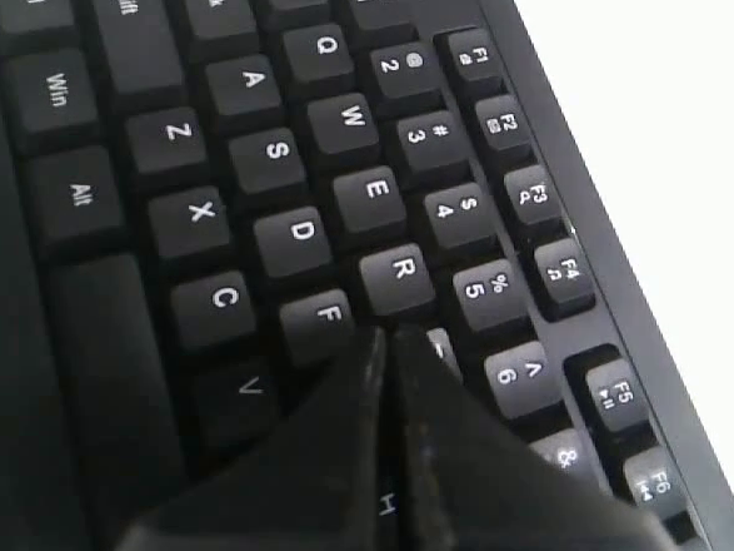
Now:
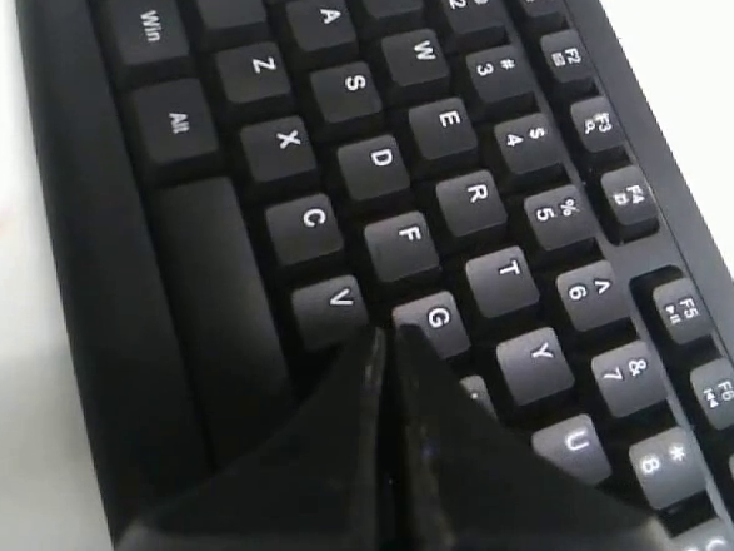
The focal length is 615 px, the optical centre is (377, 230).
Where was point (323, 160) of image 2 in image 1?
[238, 234]
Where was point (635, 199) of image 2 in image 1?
[570, 274]
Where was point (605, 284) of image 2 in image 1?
[536, 367]
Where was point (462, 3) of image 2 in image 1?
[394, 66]
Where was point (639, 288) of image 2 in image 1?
[572, 368]
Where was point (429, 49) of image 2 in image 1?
[358, 114]
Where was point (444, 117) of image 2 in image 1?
[371, 186]
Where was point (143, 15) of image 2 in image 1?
[49, 78]
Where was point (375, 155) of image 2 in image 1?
[296, 229]
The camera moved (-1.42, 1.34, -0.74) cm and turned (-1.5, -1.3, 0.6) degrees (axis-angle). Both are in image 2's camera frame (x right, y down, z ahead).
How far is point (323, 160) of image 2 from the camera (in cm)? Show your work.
Match in image 1: (238, 234)
Lens distortion: small
Corrected for the turn = (238, 234) rotated by (1.5, 1.3, -0.6) degrees = (253, 219)
Parallax in x = 253 − 323 = -70 px
Pixels from centre = 253 − 377 = -124 px
Depth = (focal length × move right − pixels from centre × move ahead) ÷ parallax = (615 × (-1.42) − (-124) × (-0.74)) ÷ (-70) = (-873.3 − 91.76) ÷ (-70) = -965.06 ÷ (-70) = 13.8 cm
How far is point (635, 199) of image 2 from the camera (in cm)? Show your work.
Match in image 1: (570, 274)
Lens distortion: small
Corrected for the turn = (570, 274) rotated by (1.5, 1.3, -0.6) degrees = (586, 256)
Parallax in y = 256 − 199 = 57 px
Pixels from centre = 256 − 230 = 26 px
Depth = (focal length × move down − pixels from centre × move ahead) ÷ parallax = (615 × 1.34 − 26 × (-0.74)) ÷ 57 = (824.1 − (-19.24)) ÷ 57 = 843.34 ÷ 57 = 14.8 cm
